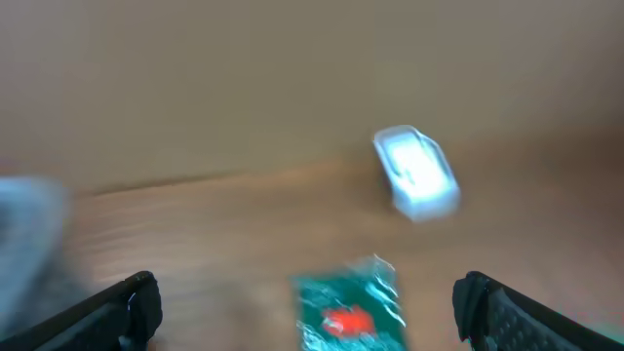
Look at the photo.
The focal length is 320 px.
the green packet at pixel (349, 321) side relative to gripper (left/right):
right
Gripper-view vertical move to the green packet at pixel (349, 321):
down
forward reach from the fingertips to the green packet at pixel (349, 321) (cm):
23.3
